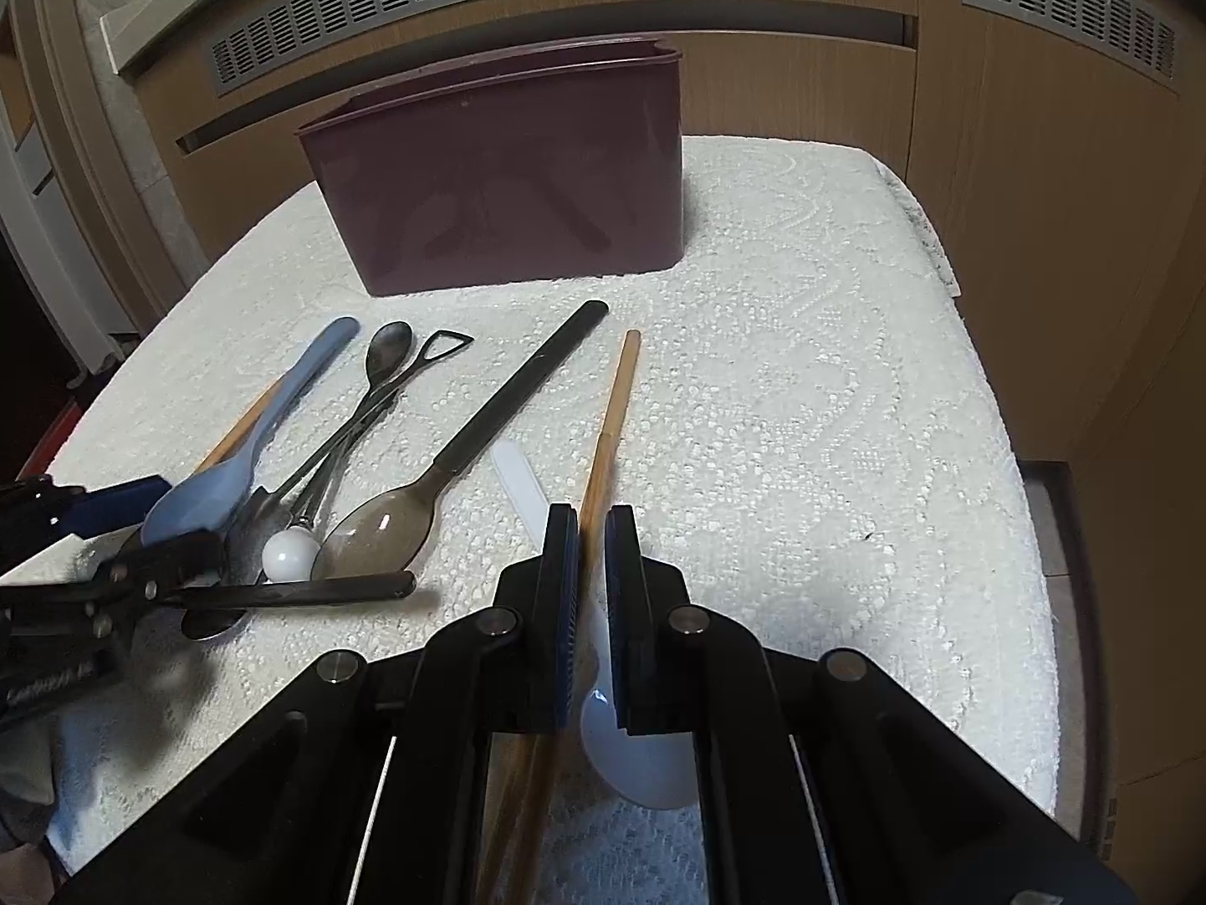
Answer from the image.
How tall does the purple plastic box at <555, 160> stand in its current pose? 105mm.
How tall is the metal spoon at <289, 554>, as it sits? 16mm.
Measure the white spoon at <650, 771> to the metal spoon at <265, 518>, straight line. 157mm.
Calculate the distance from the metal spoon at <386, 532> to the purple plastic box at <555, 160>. 165mm.
